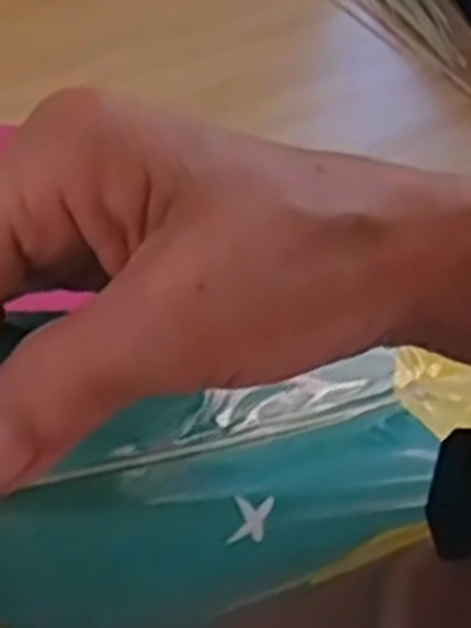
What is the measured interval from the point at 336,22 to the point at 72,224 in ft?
1.611

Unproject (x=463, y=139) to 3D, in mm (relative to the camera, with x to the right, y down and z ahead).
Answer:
(144, -110, 621)

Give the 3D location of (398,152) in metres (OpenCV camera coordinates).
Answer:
(0.105, -0.104, 0.639)

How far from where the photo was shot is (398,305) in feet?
0.693

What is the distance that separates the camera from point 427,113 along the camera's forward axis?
0.632 meters

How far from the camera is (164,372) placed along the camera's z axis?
197mm

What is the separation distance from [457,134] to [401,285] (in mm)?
441

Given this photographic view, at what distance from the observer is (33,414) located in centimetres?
20.8

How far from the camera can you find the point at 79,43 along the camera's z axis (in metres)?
0.619

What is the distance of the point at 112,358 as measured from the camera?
0.197m

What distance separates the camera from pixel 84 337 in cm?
20.1

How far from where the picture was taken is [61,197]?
199mm

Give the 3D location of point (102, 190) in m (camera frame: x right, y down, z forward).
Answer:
(-0.027, -0.025, 0.199)

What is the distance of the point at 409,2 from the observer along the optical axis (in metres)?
0.651
